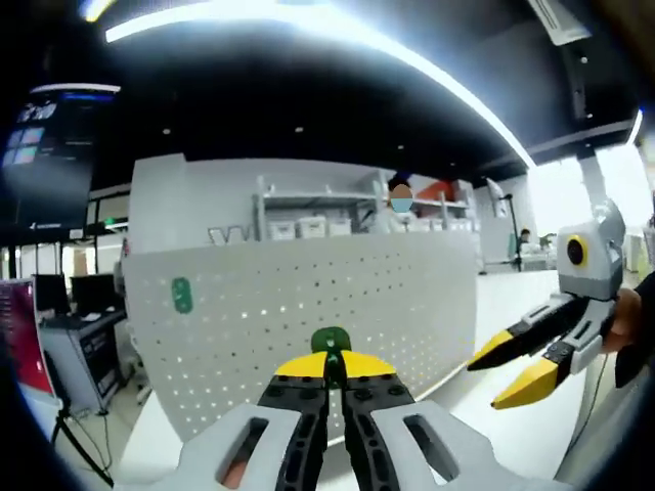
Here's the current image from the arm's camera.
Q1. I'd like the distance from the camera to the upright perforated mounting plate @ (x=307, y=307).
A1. 28.8 cm.

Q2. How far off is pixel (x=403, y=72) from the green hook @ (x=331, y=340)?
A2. 251.8 cm.

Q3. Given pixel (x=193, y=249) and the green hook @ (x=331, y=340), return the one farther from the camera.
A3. Pixel (x=193, y=249).

